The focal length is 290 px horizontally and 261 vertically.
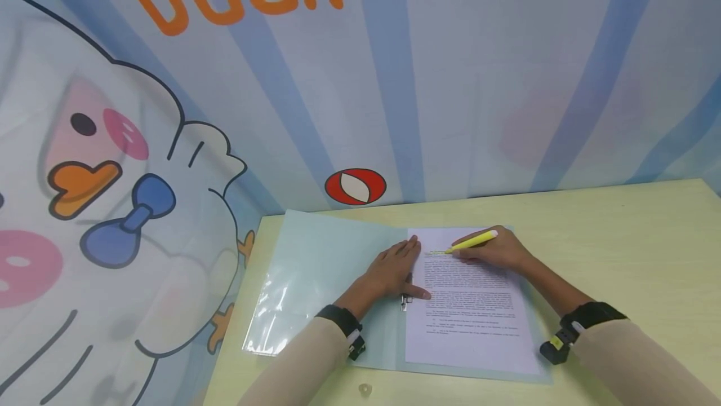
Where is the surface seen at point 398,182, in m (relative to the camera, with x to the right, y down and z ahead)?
(0.082, -0.051, 0.655)

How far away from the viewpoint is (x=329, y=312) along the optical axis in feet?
1.464

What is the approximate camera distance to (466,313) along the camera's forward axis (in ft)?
1.743

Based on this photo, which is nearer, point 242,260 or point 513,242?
point 513,242

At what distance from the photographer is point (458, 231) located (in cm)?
63.7

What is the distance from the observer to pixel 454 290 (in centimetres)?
56.2

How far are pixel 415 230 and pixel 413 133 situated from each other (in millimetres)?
252

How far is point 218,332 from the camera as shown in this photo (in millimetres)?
584

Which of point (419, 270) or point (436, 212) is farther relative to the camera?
point (436, 212)

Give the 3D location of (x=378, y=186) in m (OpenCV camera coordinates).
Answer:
(0.040, -0.042, 0.678)

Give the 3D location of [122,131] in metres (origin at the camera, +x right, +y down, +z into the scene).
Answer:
(-0.337, -0.111, 0.409)

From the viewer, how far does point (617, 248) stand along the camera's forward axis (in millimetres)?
553

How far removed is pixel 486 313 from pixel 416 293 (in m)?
0.128

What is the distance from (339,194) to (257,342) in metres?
0.368

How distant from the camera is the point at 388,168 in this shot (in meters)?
0.616

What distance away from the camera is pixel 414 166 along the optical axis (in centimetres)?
60.2

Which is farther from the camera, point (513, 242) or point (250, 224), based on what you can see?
point (250, 224)

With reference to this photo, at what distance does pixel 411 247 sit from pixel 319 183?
0.257 meters

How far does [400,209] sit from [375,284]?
0.283 m

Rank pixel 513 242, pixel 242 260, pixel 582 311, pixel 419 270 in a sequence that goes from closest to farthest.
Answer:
pixel 582 311
pixel 513 242
pixel 419 270
pixel 242 260

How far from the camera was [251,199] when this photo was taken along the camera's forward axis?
2.393ft

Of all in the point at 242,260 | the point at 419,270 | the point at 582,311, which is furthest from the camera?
the point at 242,260

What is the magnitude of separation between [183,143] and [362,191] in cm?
37.5
